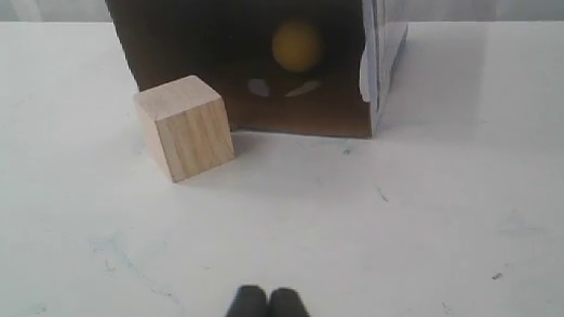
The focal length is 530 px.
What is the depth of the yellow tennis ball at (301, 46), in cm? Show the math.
Real size ~ 4.4 cm
Endpoints: (272, 46), (323, 46)
Size in the image = 323 - 272 = 51 px
Depth = focal length * real size / size in the image = 530 * 4.4 / 51 = 45.7 cm
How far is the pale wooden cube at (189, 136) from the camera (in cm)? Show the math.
Real size ~ 8.3 cm
Endpoints: (171, 81), (201, 171)
Size in the image = sqrt((201 - 171)**2 + (171 - 81)**2) = 95 px
Depth = focal length * real size / size in the image = 530 * 8.3 / 95 = 46.3 cm
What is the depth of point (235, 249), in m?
0.374
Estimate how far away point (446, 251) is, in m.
0.347
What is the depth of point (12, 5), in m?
1.032
